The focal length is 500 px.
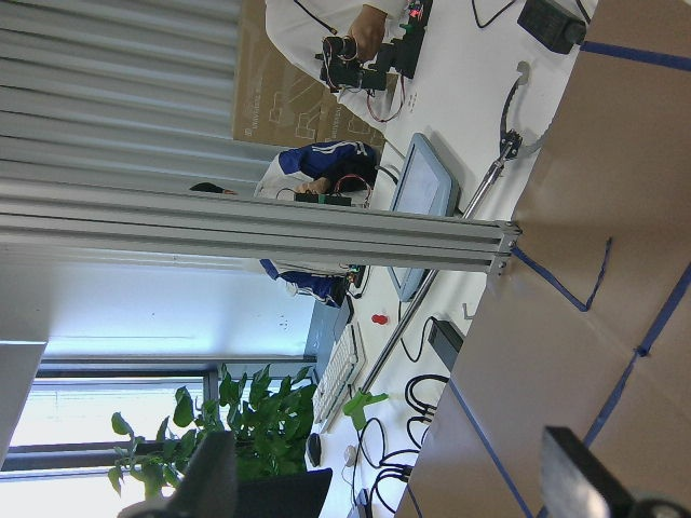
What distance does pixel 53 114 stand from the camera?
3069 millimetres

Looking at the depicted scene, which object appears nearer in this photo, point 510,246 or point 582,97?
point 582,97

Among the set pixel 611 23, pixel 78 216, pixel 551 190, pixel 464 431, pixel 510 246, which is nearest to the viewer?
pixel 78 216

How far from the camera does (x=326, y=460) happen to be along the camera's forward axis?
154.2 cm

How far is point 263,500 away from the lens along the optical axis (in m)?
1.052

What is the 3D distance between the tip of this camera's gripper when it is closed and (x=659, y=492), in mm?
400

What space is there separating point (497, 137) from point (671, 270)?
0.437 meters

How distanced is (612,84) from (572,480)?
1.612ft

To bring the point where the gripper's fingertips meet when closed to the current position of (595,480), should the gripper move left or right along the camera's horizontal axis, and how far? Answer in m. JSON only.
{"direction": "right", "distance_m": 0.044}

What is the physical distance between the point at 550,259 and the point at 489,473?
0.297m

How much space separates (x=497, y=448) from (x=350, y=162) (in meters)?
1.081

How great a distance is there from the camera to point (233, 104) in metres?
2.852

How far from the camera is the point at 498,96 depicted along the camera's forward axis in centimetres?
81.8

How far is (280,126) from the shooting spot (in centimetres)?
294.8

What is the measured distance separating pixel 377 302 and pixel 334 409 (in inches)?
16.98

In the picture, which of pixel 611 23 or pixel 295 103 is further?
pixel 295 103

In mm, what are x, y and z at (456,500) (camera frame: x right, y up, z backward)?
(157, -350, -727)

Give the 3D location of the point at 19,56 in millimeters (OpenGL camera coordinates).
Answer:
(-1901, 1176, -2891)

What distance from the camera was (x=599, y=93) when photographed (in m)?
0.518

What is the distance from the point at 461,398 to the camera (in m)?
0.730

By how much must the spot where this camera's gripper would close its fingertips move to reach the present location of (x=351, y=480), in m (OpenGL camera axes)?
(-0.002, -0.532, -1.174)

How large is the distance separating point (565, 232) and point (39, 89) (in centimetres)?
335.5

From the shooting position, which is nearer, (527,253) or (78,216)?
(78,216)

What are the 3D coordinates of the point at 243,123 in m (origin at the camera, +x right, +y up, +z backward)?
(-0.602, 0.783, -2.899)

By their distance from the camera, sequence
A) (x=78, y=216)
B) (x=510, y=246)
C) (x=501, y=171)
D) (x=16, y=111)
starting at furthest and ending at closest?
1. (x=16, y=111)
2. (x=501, y=171)
3. (x=510, y=246)
4. (x=78, y=216)

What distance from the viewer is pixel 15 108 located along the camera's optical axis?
9.886 feet

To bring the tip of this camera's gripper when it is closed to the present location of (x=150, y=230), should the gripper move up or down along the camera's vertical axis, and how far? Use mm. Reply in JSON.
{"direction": "up", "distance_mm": 86}
